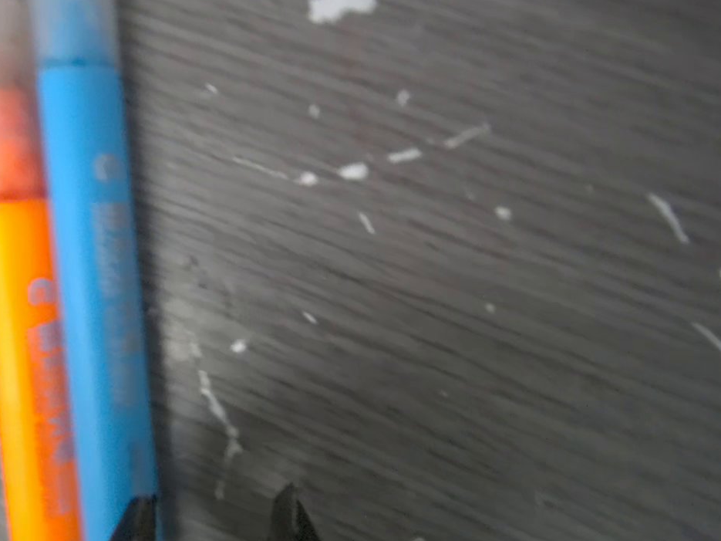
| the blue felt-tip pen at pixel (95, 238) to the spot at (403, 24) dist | 2.6 in |
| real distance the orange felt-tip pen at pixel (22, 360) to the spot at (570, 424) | 4.0 in |
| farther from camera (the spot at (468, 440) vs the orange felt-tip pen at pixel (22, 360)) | the spot at (468, 440) |
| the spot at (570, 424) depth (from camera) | 4.3 in |
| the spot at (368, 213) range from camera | 3.9 in |
